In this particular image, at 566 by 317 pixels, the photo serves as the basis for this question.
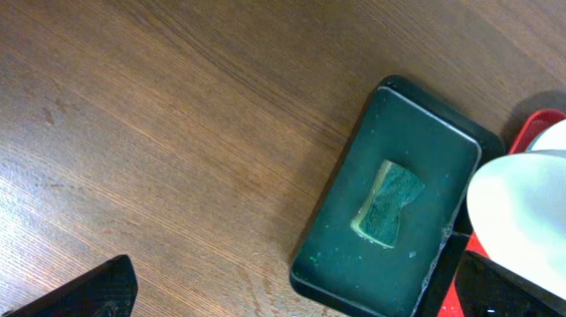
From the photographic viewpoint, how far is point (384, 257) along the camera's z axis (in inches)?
15.78

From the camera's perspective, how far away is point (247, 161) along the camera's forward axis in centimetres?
38.1

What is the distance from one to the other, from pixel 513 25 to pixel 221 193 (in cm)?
46.5

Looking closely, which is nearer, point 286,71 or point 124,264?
point 124,264

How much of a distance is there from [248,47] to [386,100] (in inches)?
7.11

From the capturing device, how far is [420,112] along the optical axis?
0.411 m

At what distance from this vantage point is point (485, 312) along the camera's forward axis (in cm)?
8.1

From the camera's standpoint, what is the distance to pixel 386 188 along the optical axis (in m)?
0.393

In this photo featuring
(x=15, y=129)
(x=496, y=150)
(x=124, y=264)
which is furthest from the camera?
(x=496, y=150)

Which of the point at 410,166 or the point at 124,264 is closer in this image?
the point at 124,264

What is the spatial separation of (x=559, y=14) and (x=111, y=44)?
0.611 metres

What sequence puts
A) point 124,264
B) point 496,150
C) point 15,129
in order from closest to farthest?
1. point 124,264
2. point 15,129
3. point 496,150

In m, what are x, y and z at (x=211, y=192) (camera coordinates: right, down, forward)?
(-0.080, 0.038, 0.374)

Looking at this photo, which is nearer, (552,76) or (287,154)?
(287,154)

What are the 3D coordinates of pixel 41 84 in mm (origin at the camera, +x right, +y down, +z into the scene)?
(-250, -77, 347)

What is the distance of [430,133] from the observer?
413 millimetres

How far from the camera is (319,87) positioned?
39.6 centimetres

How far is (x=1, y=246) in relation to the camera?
339 millimetres

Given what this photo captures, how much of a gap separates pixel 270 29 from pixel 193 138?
0.158 m

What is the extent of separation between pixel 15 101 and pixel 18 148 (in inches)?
1.91

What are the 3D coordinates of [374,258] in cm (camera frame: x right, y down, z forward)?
(11.3, 12.3, 39.9)

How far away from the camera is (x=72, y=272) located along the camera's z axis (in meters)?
0.349

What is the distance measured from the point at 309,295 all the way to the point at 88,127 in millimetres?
303
